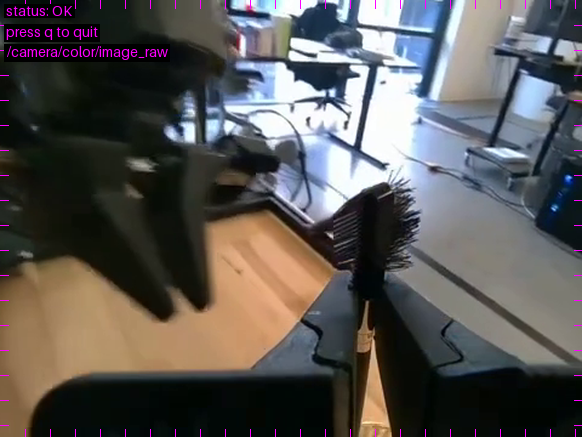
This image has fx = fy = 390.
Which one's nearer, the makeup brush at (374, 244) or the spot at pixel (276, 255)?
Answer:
the makeup brush at (374, 244)
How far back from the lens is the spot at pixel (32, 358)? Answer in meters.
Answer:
0.36 m
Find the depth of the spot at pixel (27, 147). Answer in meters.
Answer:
0.16 m
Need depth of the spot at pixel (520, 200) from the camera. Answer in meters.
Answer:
2.94 m
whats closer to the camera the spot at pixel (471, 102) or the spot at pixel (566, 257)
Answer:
the spot at pixel (566, 257)
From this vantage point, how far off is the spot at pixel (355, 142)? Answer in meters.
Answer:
3.42 m
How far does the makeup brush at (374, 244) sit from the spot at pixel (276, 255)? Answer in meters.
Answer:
0.43 m
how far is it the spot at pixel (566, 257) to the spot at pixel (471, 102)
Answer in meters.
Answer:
3.66 m
